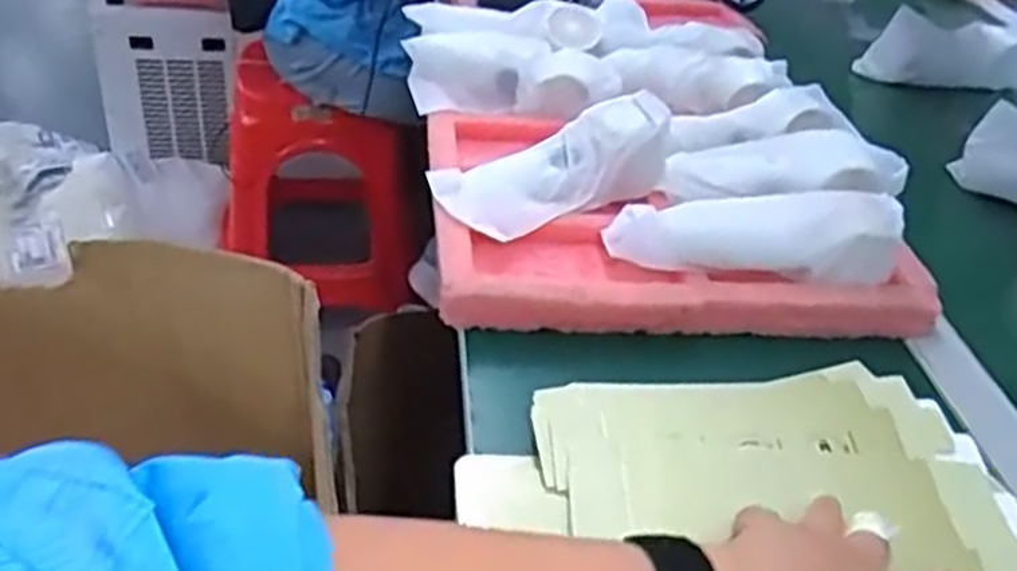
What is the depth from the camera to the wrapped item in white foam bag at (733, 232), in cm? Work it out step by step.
Edge pixels: (602, 236), (902, 236)
Real size across the line of sight ≈ 20.3 cm
Size in pixels = 902 - 602 = 300 px
Focal length ≈ 970 px
Depth = focal length * real size / size in pixels = 970 * 20.3 / 300 = 65.6 cm
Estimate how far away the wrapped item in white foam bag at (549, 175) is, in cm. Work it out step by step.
Edge pixels: (433, 197), (672, 116)
Real size across the line of sight ≈ 18.2 cm
Size in pixels = sqrt((672 - 433)^2 + (197 - 116)^2) = 252 px
Depth = focal length * real size / size in pixels = 970 * 18.2 / 252 = 70.1 cm
